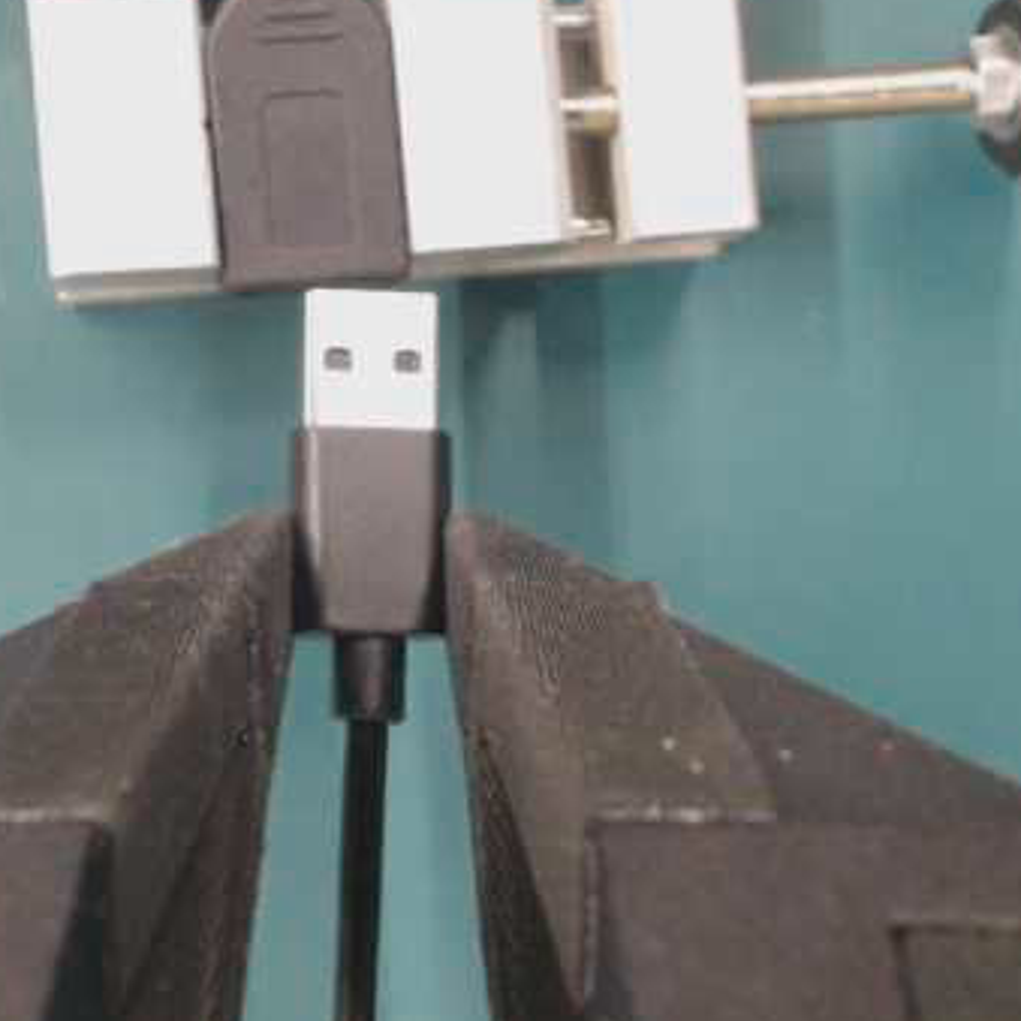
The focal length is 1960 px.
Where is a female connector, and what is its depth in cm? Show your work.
Location: (314, 140)
Edge pixels: (210, 119), (396, 104)
Span in the image = sqrt((396 - 210)**2 + (119 - 104)**2) = 187 px
Real span ~ 1.7 cm
Depth = focal length * real span / span in the image = 1960 * 1.7 / 187 = 17.8 cm
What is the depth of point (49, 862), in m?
0.082
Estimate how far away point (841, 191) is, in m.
0.207
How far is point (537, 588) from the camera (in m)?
0.132
